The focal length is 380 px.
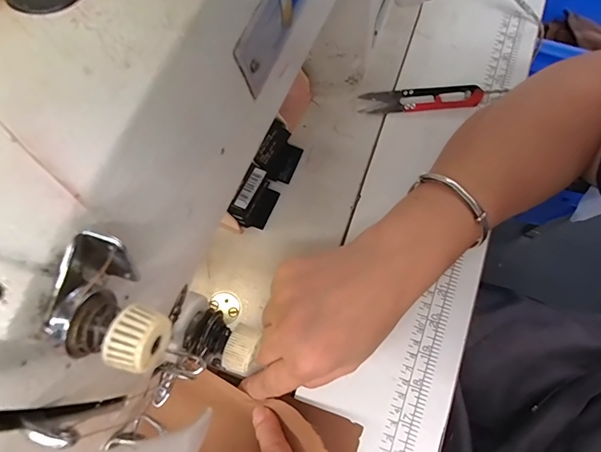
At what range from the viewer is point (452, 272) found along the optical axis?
29.3 centimetres

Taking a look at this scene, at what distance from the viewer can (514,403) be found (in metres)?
0.395

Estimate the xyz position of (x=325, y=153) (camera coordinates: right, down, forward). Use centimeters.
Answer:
(2.3, -6.4, 34.0)

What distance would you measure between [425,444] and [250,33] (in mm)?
275

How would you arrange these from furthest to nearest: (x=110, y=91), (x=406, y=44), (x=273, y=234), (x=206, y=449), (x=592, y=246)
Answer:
(x=592, y=246)
(x=406, y=44)
(x=273, y=234)
(x=206, y=449)
(x=110, y=91)

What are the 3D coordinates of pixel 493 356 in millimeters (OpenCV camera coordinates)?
(220, 148, 413)

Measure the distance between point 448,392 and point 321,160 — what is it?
0.212 meters

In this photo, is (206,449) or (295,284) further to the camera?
(206,449)

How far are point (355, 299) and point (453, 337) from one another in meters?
0.105

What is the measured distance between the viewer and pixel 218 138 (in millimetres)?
134

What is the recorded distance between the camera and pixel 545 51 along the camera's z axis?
0.435 m

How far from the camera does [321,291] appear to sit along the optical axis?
233 mm

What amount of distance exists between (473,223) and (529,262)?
2.860 ft

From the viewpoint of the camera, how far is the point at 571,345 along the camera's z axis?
0.408 meters

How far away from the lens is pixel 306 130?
0.344m

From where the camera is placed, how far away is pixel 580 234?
862 millimetres

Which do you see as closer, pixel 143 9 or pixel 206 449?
pixel 143 9

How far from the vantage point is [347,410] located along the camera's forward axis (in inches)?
10.66

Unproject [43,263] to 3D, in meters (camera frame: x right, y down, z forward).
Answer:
(-0.059, 0.009, 0.090)

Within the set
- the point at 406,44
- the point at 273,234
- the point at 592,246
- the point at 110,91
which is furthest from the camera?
the point at 592,246

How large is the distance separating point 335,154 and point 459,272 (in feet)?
0.473

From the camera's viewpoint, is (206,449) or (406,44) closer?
(206,449)

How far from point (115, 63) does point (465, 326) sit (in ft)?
0.917
